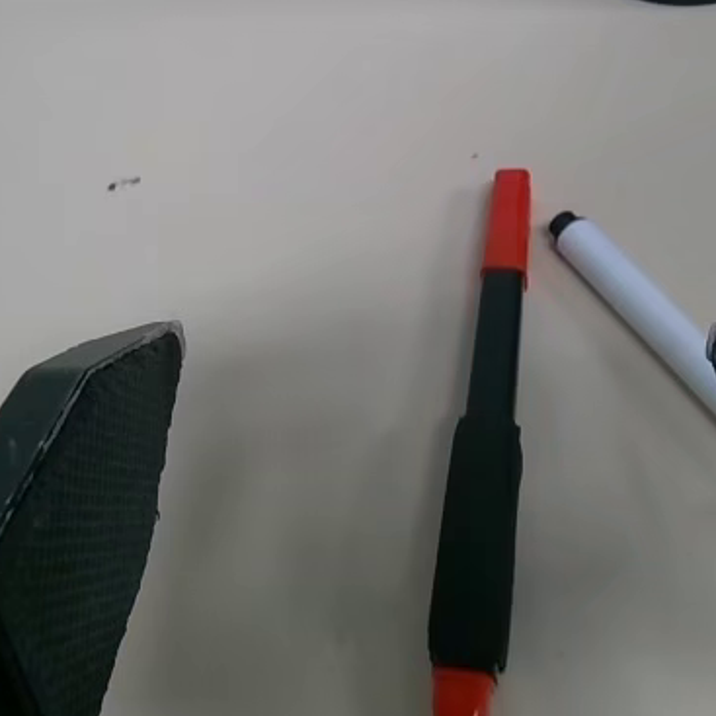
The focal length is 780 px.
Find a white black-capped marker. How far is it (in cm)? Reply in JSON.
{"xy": [635, 313], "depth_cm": 15.7}
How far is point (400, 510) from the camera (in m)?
0.14
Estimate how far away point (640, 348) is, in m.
0.16
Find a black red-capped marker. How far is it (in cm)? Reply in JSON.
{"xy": [478, 475], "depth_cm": 13.5}
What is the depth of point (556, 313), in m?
0.17
